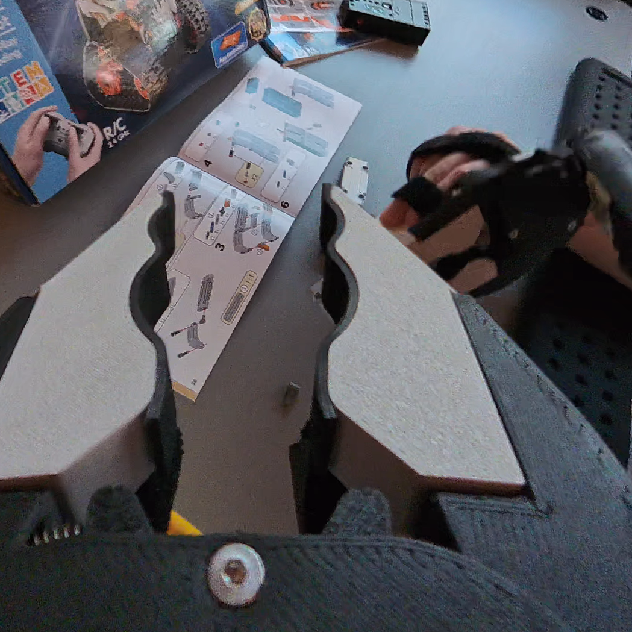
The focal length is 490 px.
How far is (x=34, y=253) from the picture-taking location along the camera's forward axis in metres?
0.345

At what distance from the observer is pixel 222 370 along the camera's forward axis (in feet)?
1.189

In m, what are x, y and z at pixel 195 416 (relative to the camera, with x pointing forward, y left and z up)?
(0.344, 0.087, -0.067)

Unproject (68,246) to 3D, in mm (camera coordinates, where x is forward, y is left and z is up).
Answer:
(356, 197, 56)

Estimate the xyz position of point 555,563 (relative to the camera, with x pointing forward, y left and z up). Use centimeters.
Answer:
(6.4, -2.6, -2.6)

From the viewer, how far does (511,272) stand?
345mm

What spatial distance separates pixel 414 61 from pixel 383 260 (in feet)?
1.873

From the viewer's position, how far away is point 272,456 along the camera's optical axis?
352 mm

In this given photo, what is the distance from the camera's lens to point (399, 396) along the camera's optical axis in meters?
0.079

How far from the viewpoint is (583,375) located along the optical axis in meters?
0.433

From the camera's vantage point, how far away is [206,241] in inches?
15.06

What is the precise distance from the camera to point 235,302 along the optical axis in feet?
1.242

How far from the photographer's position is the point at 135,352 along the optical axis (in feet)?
0.261
